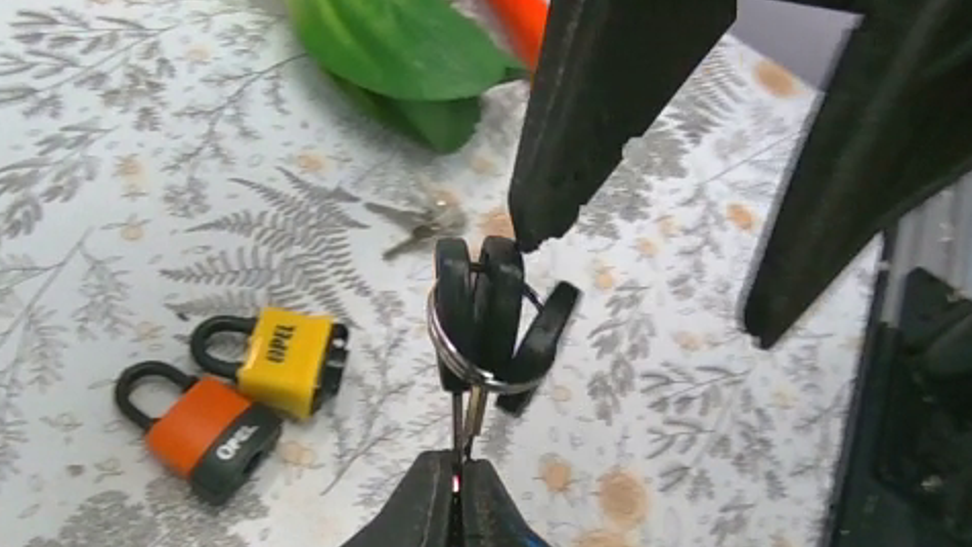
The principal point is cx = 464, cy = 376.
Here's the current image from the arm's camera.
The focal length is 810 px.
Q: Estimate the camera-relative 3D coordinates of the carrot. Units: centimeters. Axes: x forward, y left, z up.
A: (53.5, -4.0, 24.4)
